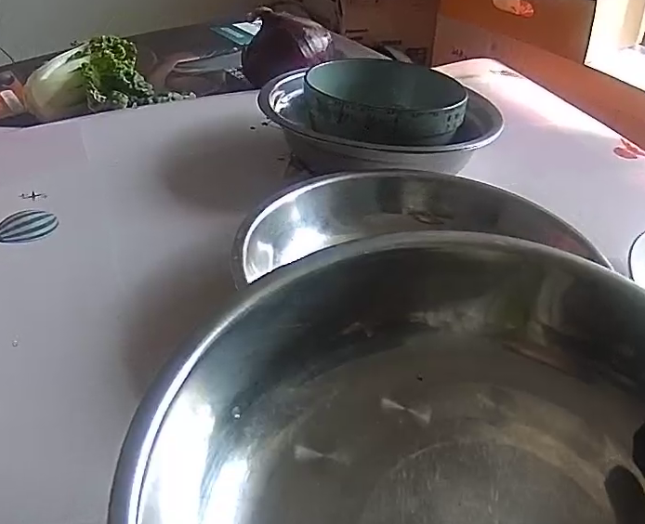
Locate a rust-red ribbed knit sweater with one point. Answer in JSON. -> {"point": null}
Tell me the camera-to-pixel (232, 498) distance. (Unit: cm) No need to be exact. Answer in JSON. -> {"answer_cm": 16}
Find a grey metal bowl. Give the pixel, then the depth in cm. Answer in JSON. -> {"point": [377, 155], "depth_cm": 42}
